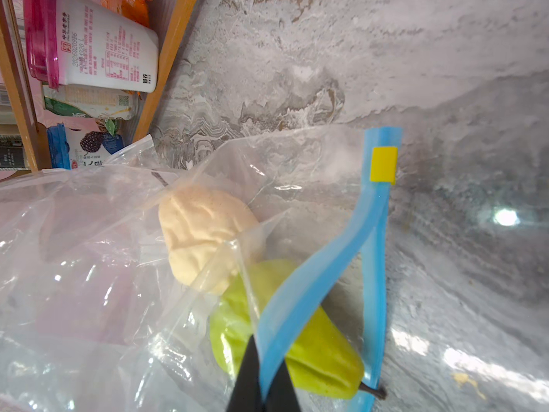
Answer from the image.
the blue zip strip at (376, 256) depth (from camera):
141 millimetres
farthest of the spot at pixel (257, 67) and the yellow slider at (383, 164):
The spot at pixel (257, 67)
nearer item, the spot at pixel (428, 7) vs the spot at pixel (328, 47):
The spot at pixel (428, 7)
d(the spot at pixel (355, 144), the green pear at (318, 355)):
107 millimetres
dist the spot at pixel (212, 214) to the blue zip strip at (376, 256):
111 millimetres
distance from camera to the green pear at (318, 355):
139 millimetres
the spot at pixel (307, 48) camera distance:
162 millimetres
